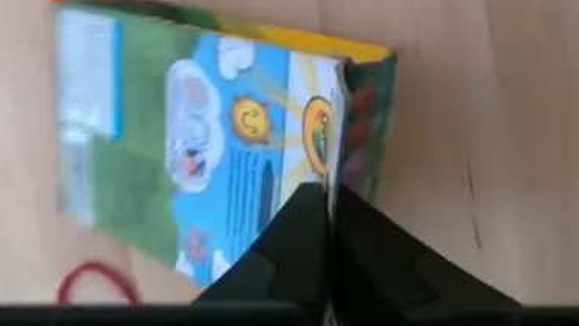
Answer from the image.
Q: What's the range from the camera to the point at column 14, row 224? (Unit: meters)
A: ~0.218 meters
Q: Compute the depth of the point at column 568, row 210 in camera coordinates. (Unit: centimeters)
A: ~13.4 centimeters
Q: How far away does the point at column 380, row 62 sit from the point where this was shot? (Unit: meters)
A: ~0.123 meters
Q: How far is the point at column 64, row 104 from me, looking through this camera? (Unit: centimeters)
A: ~15.2 centimeters
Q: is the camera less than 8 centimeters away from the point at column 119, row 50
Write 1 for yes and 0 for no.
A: 0
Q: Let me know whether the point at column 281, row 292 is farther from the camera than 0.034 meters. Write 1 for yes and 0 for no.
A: 1
